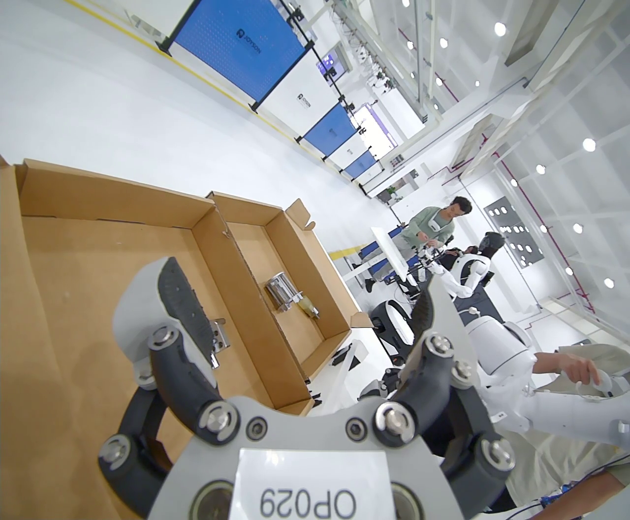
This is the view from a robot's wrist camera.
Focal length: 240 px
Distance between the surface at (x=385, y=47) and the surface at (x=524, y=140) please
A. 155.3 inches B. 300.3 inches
A.
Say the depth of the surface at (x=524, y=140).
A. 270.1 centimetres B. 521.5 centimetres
B.
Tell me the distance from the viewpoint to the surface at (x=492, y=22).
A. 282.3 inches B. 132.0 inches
B.
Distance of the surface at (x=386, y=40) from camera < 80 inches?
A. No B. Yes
A.
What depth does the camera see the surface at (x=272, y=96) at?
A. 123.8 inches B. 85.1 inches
A.
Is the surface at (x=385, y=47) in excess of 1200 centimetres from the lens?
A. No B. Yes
A.
